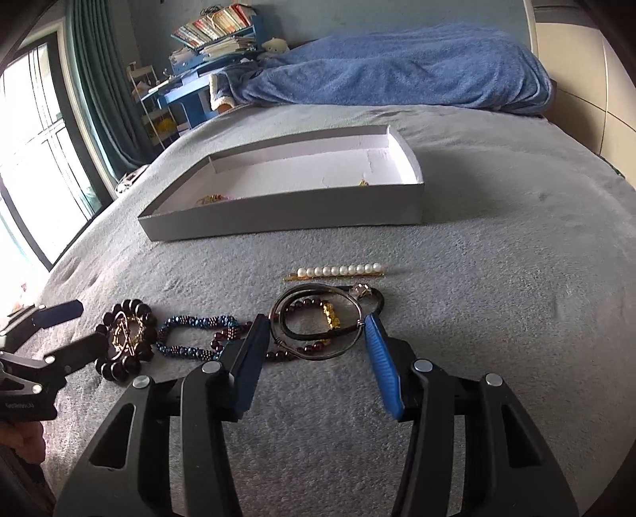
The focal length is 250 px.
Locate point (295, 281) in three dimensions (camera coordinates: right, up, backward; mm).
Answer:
(-13, -14, -168)

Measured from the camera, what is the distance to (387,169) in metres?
0.260

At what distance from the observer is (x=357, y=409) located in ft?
0.327

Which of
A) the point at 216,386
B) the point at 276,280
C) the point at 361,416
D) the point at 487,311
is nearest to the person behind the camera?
the point at 216,386

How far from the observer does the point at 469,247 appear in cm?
15.8

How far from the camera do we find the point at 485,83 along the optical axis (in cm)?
48.3

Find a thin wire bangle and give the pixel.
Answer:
(318,318)

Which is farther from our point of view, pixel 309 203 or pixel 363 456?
pixel 309 203

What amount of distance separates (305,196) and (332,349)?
111 mm

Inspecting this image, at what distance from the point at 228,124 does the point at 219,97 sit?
29.6cm

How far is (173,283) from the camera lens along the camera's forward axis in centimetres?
18.9

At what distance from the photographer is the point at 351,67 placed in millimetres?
678

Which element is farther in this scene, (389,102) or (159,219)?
(389,102)

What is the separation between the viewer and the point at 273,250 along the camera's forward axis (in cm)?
19.5

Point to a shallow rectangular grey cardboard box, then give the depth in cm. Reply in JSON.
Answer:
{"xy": [286, 218], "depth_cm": 19.7}

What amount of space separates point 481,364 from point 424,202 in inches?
6.13

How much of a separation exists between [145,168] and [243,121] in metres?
1.182

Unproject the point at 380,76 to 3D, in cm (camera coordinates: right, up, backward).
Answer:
(22.8, 64.0, -65.1)

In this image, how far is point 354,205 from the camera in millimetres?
180
